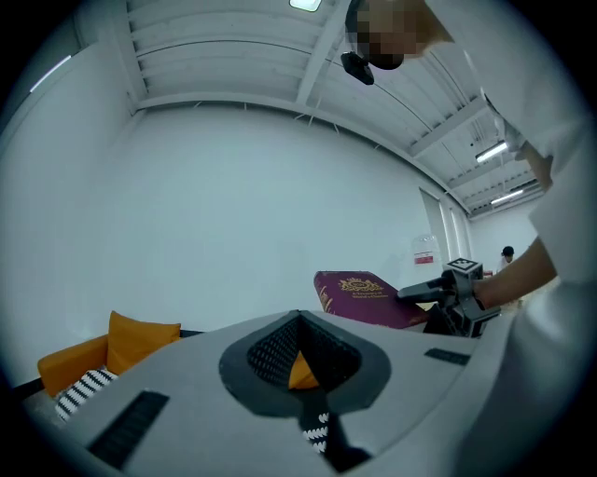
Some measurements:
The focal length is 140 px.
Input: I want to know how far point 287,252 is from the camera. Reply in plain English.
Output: Seen from the camera, point 287,252 lies at a depth of 101.5 cm.
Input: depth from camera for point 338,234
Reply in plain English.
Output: From the viewpoint of this photo, point 338,234 is 118.6 cm away.
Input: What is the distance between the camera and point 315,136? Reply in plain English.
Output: From the lens, point 315,136 is about 145.2 cm away.
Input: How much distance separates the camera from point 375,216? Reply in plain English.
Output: By my estimate, point 375,216 is 139.6 cm from the camera.
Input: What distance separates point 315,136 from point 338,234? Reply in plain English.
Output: The actual distance between point 315,136 and point 338,234 is close to 122.2 cm.
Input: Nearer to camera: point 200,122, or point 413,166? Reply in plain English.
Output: For point 200,122 versus point 413,166, closer to the camera is point 200,122.
